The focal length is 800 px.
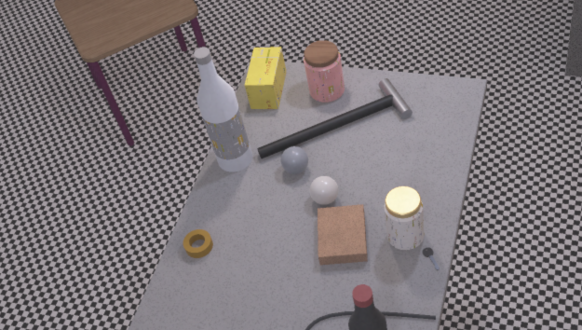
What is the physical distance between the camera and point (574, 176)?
2680mm

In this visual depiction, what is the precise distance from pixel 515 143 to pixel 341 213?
1.453 meters

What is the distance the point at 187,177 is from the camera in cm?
294.4

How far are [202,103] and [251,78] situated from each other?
0.752 feet

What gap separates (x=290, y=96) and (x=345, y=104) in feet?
0.428

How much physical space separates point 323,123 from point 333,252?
332 millimetres

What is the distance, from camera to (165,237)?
2.781 m

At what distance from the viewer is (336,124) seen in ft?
5.610

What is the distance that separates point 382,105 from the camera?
5.658 ft

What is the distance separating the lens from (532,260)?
249.8 centimetres

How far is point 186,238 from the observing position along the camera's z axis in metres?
1.575

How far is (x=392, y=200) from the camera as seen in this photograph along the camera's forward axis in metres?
1.437

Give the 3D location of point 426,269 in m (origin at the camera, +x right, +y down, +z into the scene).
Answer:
(0.249, 0.192, 1.467)

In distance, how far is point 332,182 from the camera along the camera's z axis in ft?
5.155

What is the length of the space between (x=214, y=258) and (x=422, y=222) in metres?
0.406

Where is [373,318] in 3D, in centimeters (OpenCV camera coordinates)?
(12.7, 23.4, 122.3)

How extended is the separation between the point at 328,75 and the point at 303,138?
0.145 m

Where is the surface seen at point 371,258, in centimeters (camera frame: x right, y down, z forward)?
(15.0, 17.5, 150.1)
